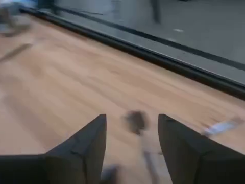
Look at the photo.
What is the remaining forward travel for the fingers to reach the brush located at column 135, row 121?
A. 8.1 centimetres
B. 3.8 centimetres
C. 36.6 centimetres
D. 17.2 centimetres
D.
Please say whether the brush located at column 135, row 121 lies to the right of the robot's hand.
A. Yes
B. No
A.
